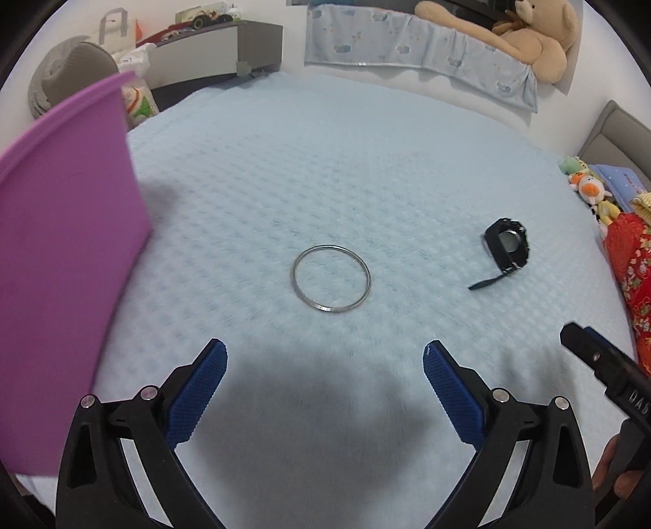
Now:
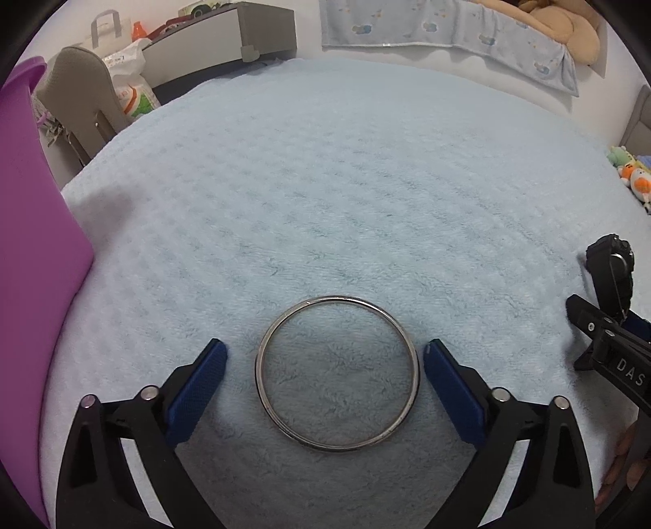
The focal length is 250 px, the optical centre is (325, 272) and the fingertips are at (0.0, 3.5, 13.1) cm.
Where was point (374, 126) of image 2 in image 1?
[346, 151]
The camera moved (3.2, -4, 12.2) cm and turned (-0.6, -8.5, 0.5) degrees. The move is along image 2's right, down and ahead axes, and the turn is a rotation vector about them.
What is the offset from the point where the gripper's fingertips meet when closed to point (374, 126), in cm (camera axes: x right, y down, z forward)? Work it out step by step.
In image 1: (346, 151)
Lens distortion: too large to triangulate
Depth ≈ 24.4 cm
Right of the camera ≈ 5.6 cm
Down from the camera ≈ -16.5 cm
Offset = (right, down, depth) - fingertips = (5.6, -16.5, 24.4) - (0.0, 3.5, 13.1) = (5.6, -20.0, 11.3) cm
Between the fingers? no
